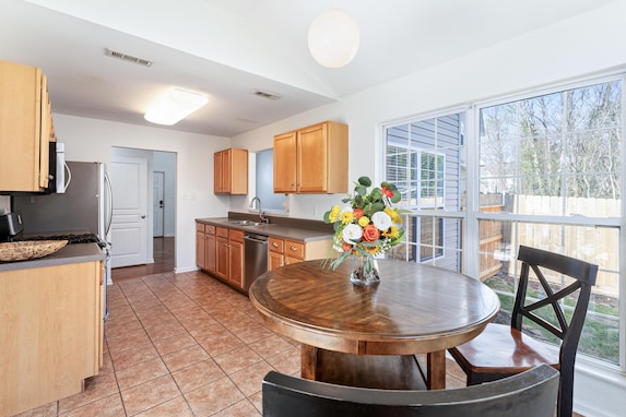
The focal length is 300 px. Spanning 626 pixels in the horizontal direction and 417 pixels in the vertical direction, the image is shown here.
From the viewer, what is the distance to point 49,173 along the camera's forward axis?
2514 mm

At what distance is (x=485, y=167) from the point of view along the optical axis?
2320 millimetres

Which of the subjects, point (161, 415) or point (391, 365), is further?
point (161, 415)

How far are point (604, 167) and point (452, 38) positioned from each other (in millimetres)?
1344

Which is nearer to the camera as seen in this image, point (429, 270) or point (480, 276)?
point (429, 270)

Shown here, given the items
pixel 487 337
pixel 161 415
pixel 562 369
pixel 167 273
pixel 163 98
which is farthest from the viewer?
pixel 167 273

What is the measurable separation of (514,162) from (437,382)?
1714 millimetres

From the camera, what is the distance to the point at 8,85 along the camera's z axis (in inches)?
67.3

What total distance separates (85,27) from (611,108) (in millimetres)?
3380

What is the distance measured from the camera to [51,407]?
1867mm

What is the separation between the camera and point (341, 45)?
1.52m

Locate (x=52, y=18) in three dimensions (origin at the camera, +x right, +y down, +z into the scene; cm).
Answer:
(-164, -120, 195)

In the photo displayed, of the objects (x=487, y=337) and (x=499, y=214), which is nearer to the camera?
(x=487, y=337)

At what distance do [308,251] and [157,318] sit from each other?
5.74 ft

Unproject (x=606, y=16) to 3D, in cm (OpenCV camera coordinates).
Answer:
(171, -111, 170)

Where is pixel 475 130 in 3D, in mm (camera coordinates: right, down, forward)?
(1303, -623, 2358)

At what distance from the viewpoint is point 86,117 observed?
4289mm

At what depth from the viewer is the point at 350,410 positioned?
1.39ft

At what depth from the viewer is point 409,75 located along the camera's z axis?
108 inches

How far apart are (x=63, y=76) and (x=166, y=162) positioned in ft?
21.5

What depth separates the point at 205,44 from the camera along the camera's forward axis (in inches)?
97.0

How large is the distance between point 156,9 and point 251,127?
2566mm

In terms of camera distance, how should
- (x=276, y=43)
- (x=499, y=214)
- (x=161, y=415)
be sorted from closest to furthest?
(x=161, y=415)
(x=499, y=214)
(x=276, y=43)
